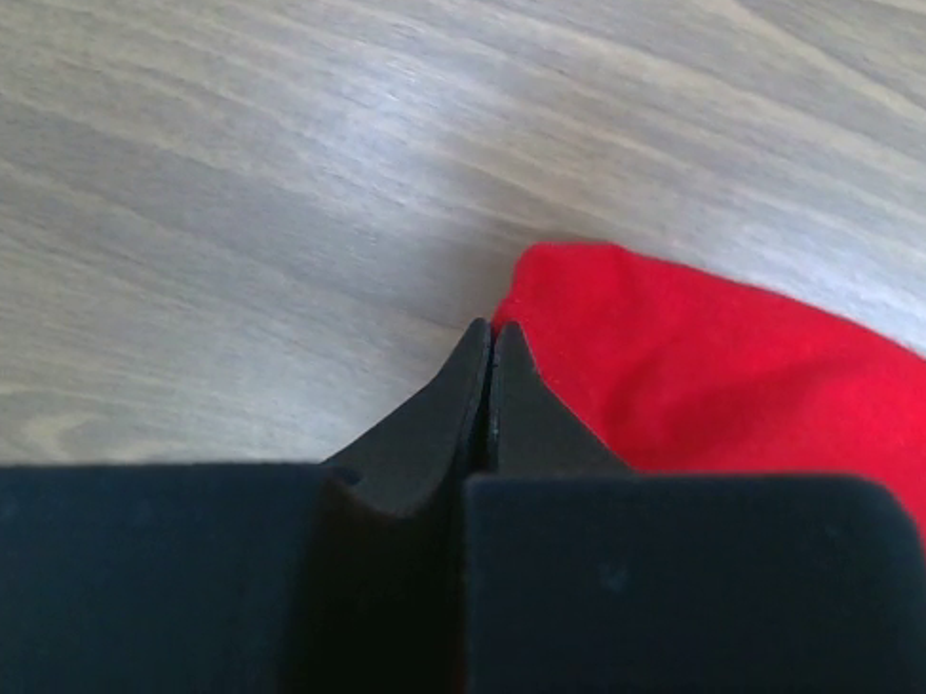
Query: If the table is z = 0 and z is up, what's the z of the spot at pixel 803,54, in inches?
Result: It's 0.0 inches up.
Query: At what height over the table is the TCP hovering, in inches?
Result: I'd estimate 1.5 inches.
